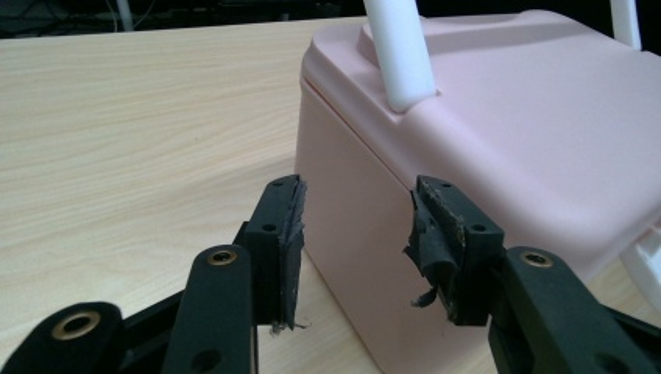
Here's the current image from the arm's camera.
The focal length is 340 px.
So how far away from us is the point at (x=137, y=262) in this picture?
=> Estimated at 22.3 centimeters.
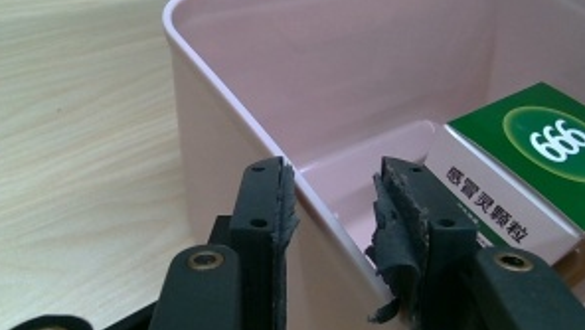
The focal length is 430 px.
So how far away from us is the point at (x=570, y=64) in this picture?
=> Estimated at 23.8 centimeters.
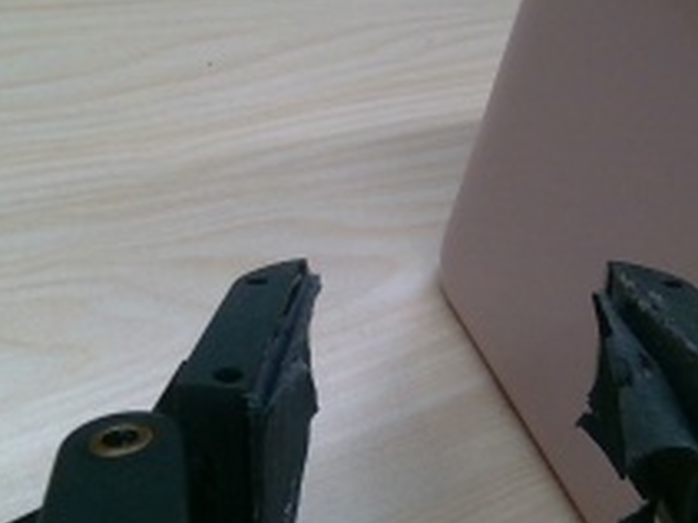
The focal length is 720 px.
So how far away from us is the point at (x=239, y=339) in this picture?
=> Estimated at 8.5 centimeters.
